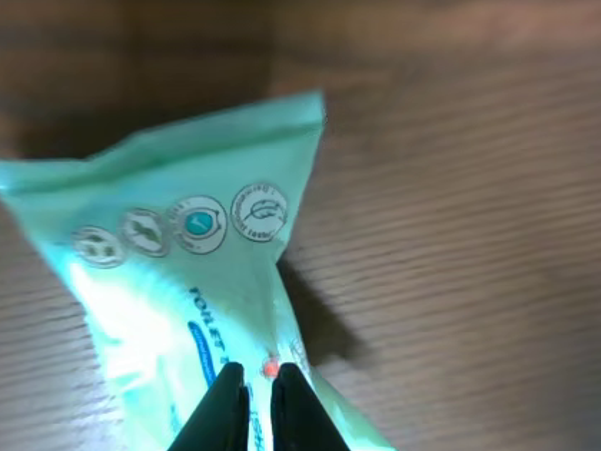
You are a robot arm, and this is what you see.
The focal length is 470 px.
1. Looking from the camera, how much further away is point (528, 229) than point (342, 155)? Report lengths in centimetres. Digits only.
2.3
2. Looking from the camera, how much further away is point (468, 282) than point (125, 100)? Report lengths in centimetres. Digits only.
4.1
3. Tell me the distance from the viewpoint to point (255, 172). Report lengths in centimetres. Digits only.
11.5
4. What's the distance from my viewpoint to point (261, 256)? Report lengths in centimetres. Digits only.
11.8
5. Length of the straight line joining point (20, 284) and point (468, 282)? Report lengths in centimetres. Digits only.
15.0
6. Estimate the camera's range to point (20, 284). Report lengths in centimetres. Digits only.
13.4
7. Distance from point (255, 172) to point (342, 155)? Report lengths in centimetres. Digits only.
4.4
